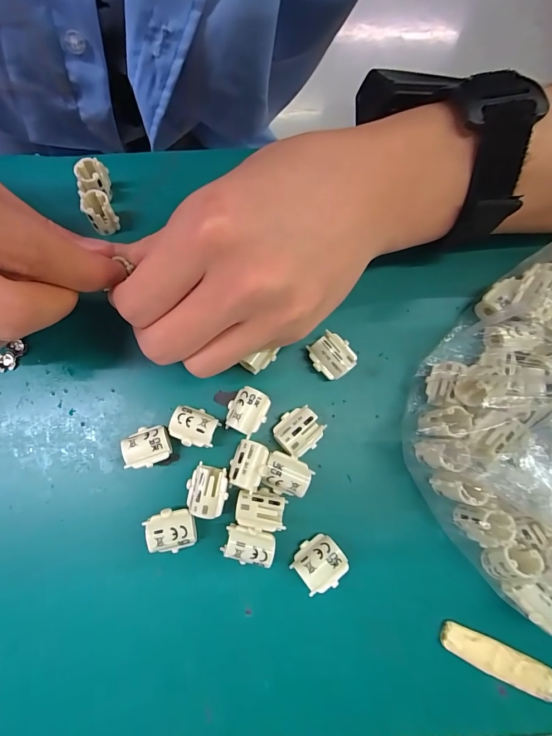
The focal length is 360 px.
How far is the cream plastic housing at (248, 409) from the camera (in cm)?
17.7
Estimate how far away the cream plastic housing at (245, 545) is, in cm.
16.5
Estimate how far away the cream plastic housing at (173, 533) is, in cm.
16.7
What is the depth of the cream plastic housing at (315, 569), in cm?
16.4
